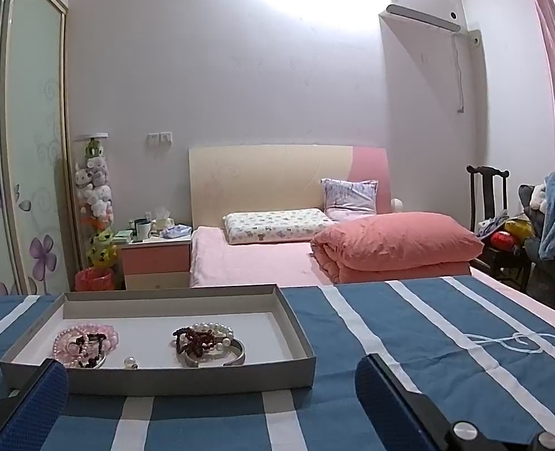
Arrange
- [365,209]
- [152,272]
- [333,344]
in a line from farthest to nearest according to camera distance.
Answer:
1. [365,209]
2. [152,272]
3. [333,344]

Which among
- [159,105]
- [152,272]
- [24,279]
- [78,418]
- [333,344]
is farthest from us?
[159,105]

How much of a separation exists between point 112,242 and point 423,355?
209.1 centimetres

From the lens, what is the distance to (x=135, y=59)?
212.8cm

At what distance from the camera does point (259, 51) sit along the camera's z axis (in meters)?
2.31

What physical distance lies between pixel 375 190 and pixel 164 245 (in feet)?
5.07

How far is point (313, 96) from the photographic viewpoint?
8.010 feet

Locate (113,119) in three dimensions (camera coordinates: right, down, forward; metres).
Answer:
(-1.113, -0.772, 2.169)

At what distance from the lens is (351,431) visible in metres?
0.25

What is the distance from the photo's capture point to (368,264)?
1.31 meters

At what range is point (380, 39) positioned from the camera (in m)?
2.48

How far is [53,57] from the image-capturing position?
5.978ft

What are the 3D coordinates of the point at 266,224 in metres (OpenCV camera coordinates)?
(-0.066, -0.007, 2.098)

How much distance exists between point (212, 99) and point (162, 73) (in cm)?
40.6

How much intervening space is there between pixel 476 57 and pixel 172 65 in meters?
2.73

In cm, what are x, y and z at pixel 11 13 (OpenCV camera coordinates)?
(-129.6, -118.9, 116.3)

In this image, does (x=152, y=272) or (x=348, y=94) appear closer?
(x=152, y=272)

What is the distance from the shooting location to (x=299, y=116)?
2446 mm

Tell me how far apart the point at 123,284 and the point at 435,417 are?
229.8cm

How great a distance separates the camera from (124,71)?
212.5 cm

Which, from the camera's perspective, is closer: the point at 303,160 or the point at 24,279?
the point at 24,279

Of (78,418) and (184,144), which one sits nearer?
(78,418)

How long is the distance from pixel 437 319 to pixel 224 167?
2.03 meters
